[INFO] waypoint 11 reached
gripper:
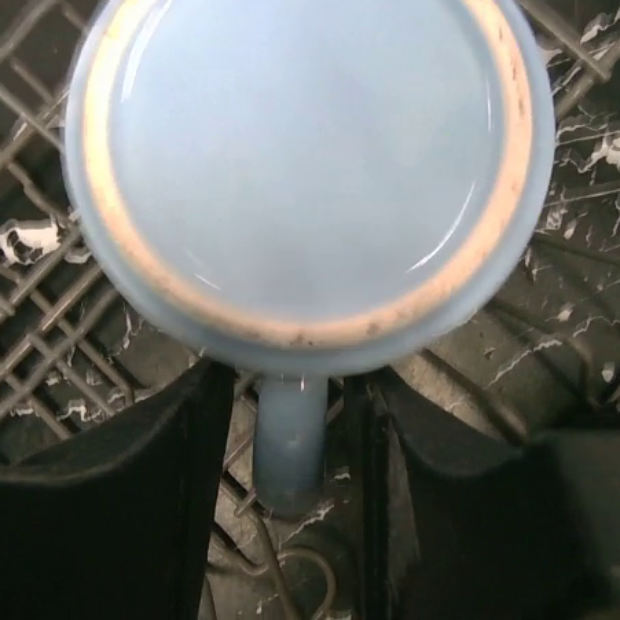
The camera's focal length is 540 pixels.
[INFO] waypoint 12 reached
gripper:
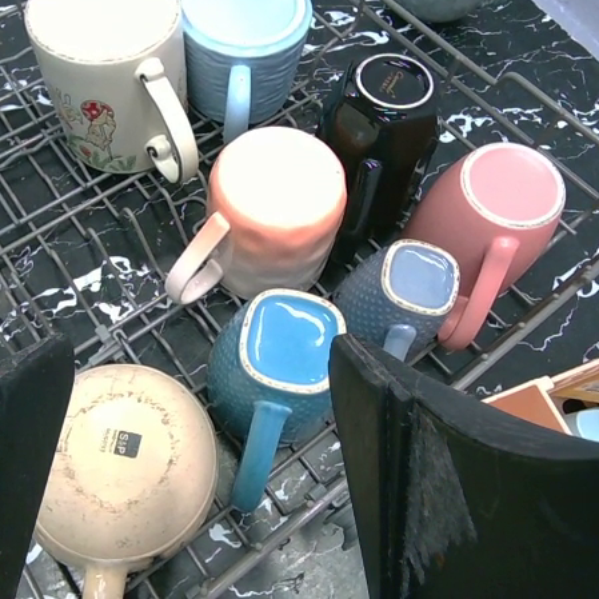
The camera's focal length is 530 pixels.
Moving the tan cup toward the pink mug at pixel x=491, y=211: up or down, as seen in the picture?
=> up
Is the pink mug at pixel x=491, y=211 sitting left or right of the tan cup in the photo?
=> right
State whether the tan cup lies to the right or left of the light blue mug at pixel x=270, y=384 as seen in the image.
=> left
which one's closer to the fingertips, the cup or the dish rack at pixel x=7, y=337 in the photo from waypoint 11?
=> cup
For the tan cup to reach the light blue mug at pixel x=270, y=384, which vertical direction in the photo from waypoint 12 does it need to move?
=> up
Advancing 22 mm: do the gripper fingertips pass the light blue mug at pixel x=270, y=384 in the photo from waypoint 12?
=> nope
